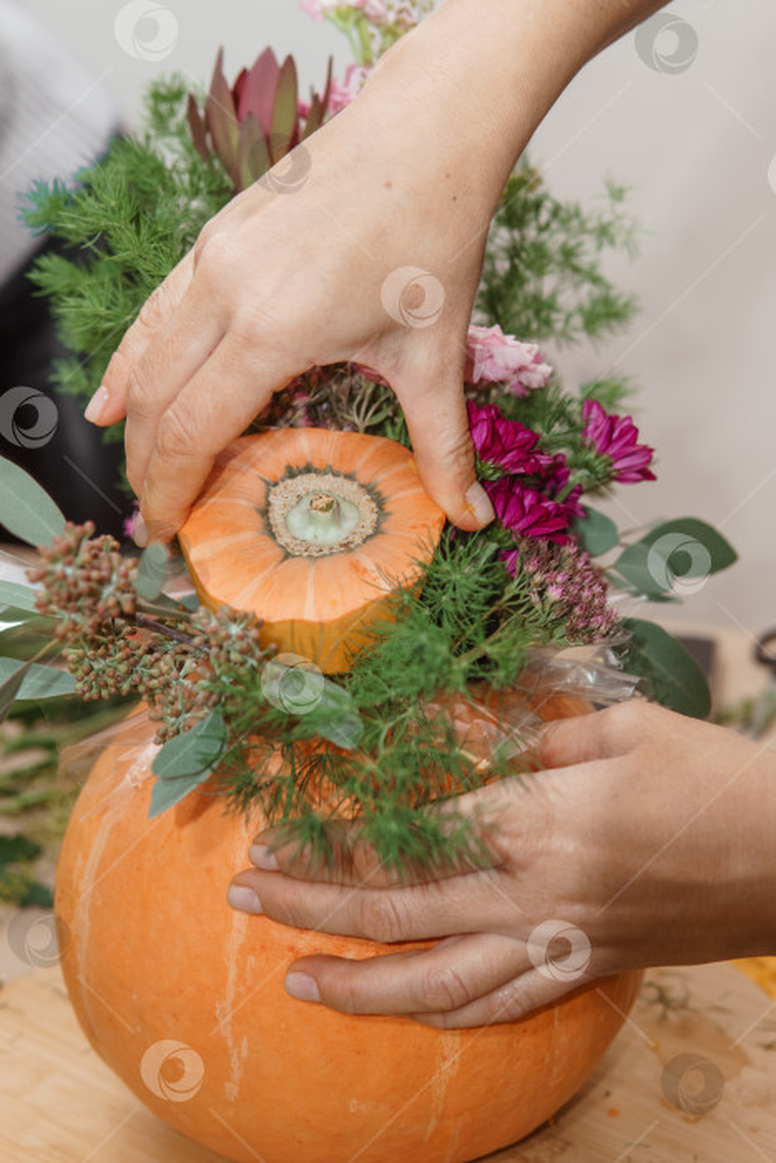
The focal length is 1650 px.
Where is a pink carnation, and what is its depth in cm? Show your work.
Location: (504, 361)
Edges: (467, 346), (549, 379)
Apparent size = sqrt((549 - 467)^2 + (379 - 346)^2) = 88 px
Physical size: about 3.1 cm
Depth = focal length * physical size / apparent size = 1650 * 3.1 / 88 = 58.1 cm
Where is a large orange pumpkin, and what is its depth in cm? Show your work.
Location: (246, 1022)
Edges: (57, 888), (525, 1132)
Apparent size = sqrt((525 - 57)^2 + (1132 - 888)^2) = 528 px
Physical size: about 17.5 cm
Depth = focal length * physical size / apparent size = 1650 * 17.5 / 528 = 54.7 cm
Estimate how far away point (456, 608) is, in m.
0.530
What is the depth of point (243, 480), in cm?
55.9
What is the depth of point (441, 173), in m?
0.542
